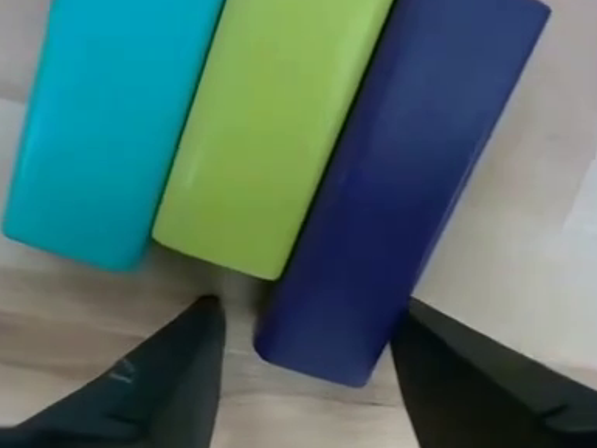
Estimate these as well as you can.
> Would you say the green block at <281, 109> is behind the surface at <565, 104>, depth-wise, from the camera's view? Yes or no?
No.
> depth from camera for the surface at <86, 317>
Use centimeters.
About 10.3 cm from the camera.
> What's the distance between the cyan block at <117, 109> and the purple block at <397, 163> (centimeters)?
roughly 4.6 cm
